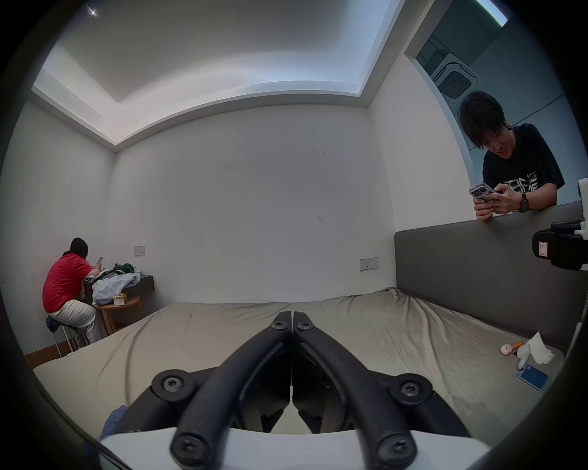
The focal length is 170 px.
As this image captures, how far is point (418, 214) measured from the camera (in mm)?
1067

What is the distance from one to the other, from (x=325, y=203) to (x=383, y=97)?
1209 mm

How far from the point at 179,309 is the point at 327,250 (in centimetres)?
129.6

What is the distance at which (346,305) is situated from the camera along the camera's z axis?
3.766 feet

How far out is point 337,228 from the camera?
1388mm

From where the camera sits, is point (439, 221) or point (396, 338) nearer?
point (396, 338)

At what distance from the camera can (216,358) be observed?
577mm

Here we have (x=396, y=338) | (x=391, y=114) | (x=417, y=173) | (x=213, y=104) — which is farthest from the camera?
(x=213, y=104)

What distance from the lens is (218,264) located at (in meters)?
1.35

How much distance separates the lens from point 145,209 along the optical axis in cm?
135.2

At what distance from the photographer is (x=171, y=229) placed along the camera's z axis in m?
1.35

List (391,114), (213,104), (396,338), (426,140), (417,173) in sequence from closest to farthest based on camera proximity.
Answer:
1. (396,338)
2. (426,140)
3. (417,173)
4. (391,114)
5. (213,104)

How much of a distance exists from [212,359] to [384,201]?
1660mm

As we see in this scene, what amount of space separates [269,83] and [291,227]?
1.55m

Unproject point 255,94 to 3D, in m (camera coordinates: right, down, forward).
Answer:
(-0.376, -1.374, 1.298)

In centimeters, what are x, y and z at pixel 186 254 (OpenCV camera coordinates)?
(-94.6, 16.2, 134.2)

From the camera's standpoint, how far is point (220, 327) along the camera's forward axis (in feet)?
2.92

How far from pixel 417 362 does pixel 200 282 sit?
1554mm

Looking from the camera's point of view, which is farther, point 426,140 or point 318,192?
point 318,192

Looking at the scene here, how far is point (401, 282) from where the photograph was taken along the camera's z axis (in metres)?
1.25

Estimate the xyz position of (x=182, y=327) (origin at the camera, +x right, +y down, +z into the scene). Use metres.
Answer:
(-0.677, 0.559, 0.825)

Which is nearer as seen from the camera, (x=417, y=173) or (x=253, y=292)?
(x=417, y=173)

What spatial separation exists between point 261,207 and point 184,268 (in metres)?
0.88
